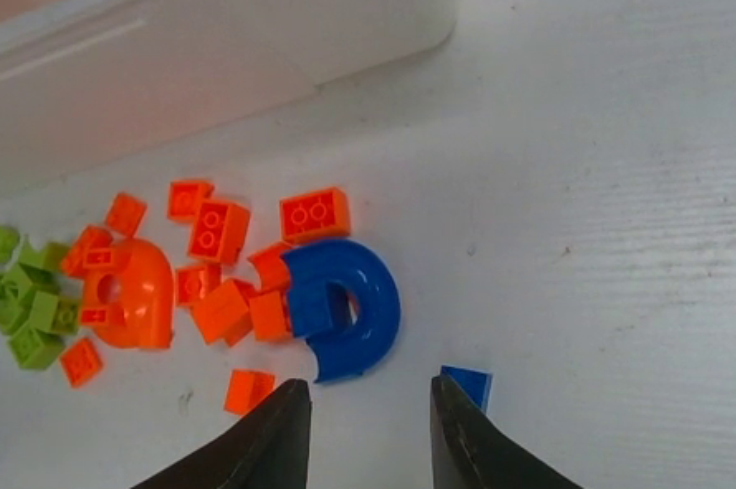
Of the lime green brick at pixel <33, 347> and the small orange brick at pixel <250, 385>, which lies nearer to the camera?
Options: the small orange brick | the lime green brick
the small orange brick
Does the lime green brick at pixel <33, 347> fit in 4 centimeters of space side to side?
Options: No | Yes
Yes
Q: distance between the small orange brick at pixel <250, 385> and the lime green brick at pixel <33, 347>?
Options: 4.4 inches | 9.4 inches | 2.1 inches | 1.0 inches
4.4 inches
